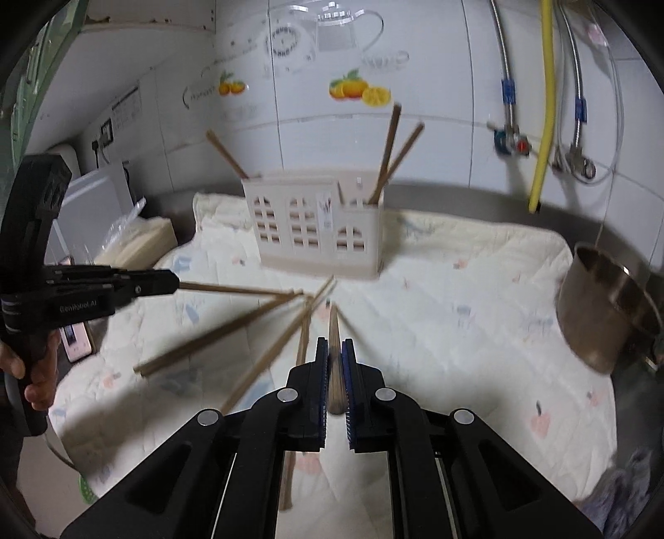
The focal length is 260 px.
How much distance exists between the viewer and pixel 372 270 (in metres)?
0.346

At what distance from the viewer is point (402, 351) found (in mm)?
248

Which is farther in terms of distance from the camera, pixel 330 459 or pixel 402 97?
pixel 402 97

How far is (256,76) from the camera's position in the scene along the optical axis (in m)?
0.335

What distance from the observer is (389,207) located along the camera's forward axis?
397 mm

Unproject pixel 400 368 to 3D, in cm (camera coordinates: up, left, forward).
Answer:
(-8.3, -6.7, 23.1)

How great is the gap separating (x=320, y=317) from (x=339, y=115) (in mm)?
321

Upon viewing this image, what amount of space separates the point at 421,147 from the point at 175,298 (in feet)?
1.494

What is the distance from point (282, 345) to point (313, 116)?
362 mm

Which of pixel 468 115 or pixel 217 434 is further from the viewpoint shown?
pixel 468 115

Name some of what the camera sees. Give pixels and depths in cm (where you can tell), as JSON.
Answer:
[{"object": "pot", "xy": [610, 307]}, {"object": "wall tiles", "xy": [436, 145], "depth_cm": 33.9}]

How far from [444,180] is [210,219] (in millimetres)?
460

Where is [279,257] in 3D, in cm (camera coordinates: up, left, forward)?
(3.8, 7.9, 37.9)

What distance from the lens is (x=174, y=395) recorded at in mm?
210

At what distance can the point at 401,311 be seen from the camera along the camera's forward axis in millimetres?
296

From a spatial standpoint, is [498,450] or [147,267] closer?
[498,450]

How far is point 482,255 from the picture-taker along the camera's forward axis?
14.31 inches

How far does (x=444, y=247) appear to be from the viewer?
383 millimetres
